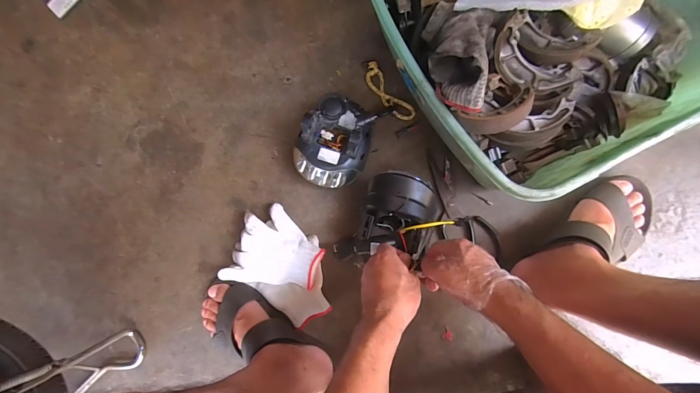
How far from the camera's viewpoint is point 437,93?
1.314ft

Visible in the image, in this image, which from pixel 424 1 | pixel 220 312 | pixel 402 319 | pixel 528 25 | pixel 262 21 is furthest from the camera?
pixel 262 21

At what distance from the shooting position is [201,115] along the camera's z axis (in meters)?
0.628

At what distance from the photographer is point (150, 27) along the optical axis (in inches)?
25.87

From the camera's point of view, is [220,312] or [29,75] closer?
[220,312]

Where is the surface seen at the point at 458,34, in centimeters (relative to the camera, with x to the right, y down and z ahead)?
(12.5, -18.7, 37.9)

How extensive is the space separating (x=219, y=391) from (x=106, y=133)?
558 mm

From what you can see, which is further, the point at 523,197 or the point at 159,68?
the point at 159,68

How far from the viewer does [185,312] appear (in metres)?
0.590

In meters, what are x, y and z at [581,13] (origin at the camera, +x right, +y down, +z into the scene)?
(0.276, -0.218, 0.392)

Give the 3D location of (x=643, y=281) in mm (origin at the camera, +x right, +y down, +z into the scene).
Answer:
(307, 89, 344)

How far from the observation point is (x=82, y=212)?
64.1cm

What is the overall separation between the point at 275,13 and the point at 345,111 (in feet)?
0.885

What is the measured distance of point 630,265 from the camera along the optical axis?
52.1 centimetres

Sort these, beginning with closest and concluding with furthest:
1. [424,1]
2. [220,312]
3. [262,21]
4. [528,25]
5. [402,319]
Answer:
[402,319] < [528,25] < [424,1] < [220,312] < [262,21]

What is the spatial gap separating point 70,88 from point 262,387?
691 mm

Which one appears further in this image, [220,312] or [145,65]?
[145,65]

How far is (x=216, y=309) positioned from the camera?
55.2cm

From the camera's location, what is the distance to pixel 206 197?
60.7cm

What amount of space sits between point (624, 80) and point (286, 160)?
0.520 m

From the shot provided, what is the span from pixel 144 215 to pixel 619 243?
0.796 m

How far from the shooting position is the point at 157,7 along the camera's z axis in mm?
662

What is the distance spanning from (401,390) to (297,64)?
59.0 centimetres
